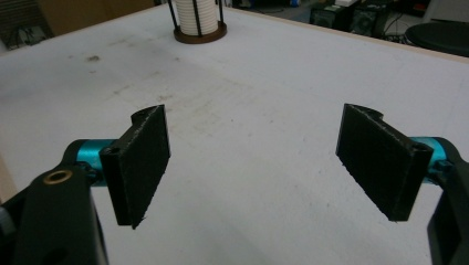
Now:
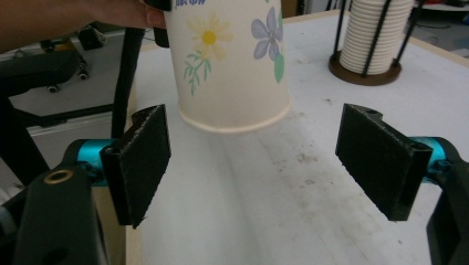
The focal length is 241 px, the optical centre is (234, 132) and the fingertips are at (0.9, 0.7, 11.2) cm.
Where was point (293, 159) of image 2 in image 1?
[154, 101]
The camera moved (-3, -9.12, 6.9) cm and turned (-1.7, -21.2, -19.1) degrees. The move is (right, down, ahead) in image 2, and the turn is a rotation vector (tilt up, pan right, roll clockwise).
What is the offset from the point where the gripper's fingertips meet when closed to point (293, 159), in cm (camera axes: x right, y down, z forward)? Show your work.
Match in image 1: (154, 101)
Lens distortion: small
With the camera's turn undone = (154, 101) rotated by (1.7, 21.2, 19.1) degrees = (259, 86)
Disparity in y = 86 - 159 = -73 px
Pixels from centre = 86 - 132 = -46 px
Depth = (focal length · move down - pixels from centre · move ahead) / disparity = (241 · (-9.12) - (-46) · 6.9) / (-73) = (-2197.92 - (-317.4)) / (-73) = -1880.52 / (-73) = 25.8 cm
Right of the camera = (x - centre x) · depth / focal length = (293 - 234) · 25.8 / 241 = 6.3 cm
Down from the camera = (y - centre y) · depth / focal length = (159 - 132) · 25.8 / 241 = 2.9 cm
Offset = (right, down, depth) - fingertips = (6.3, 2.9, 25.8) - (0.9, 0.7, 11.2) = (5.4, 2.2, 14.6) cm
Between the fingers? no
